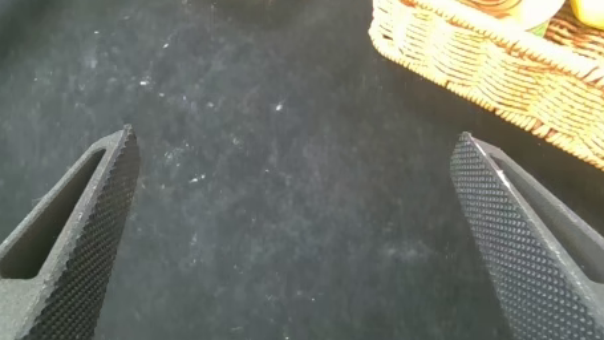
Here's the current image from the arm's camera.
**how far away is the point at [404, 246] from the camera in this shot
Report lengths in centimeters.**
Maybe 24.8 cm.

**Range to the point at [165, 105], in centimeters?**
The camera is 31.6 cm from the point at [165, 105].

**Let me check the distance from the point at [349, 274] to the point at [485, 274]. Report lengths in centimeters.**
Just about 7.0 cm.

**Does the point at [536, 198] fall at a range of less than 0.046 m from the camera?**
No.

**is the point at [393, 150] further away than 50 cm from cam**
No.

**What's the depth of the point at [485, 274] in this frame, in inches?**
9.3 in from the camera.

